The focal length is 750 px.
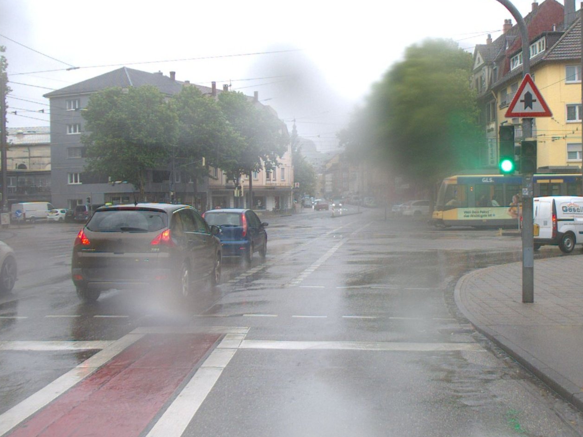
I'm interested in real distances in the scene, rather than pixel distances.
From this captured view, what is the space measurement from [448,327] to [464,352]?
1.94 metres

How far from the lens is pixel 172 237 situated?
11.9 metres

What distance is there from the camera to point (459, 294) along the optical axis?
13.8 meters

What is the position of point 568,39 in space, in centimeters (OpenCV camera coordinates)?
(366, -226, 954)

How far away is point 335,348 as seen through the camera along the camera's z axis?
331 inches

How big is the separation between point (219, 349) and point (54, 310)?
432 cm

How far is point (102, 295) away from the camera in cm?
1174

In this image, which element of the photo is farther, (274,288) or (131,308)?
(274,288)

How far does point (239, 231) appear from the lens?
20593 millimetres

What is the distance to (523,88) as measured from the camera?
1255 cm

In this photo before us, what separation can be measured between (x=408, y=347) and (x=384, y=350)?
0.36 metres

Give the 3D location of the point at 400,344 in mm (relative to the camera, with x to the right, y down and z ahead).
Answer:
(1278, 1415, 8729)

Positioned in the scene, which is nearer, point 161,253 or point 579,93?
point 579,93

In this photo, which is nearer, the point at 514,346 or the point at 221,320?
the point at 514,346

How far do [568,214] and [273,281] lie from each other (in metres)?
12.6

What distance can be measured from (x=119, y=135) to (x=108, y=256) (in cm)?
6629

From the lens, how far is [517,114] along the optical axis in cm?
1260

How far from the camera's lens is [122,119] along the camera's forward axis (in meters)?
74.6

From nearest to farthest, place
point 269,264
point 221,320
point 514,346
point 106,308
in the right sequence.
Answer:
point 514,346 → point 221,320 → point 106,308 → point 269,264

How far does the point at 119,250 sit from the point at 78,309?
3.51 feet

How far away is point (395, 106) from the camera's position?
62.6m

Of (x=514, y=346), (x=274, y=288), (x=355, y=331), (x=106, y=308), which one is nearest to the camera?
(x=514, y=346)

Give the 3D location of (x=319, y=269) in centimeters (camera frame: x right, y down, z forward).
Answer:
(71, 123, 1907)
